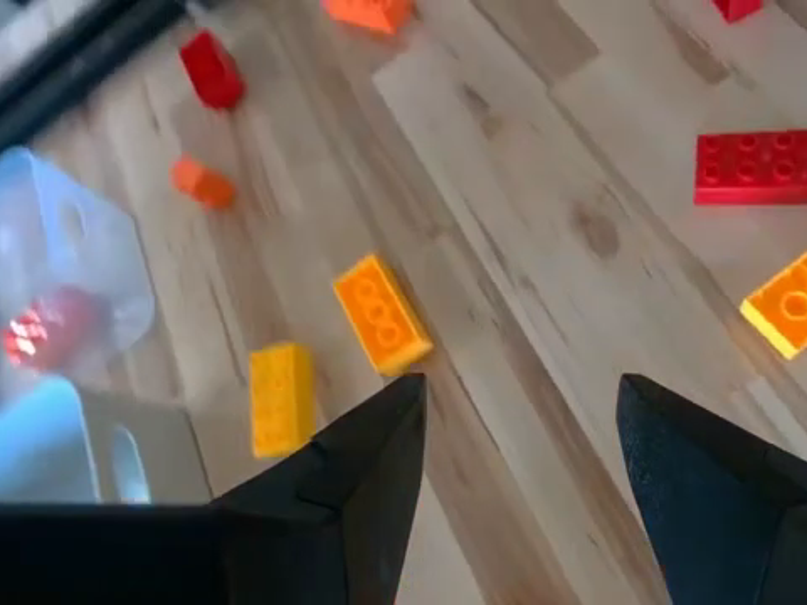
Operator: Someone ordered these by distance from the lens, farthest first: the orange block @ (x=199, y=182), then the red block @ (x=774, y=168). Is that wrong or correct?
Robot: Correct.
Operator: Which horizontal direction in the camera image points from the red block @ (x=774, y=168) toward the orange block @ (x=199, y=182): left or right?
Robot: Left.
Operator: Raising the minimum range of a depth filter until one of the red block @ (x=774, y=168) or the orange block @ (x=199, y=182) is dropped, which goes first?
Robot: The red block.
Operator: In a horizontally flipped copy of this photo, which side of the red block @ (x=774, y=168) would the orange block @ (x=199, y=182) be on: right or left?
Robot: Right.
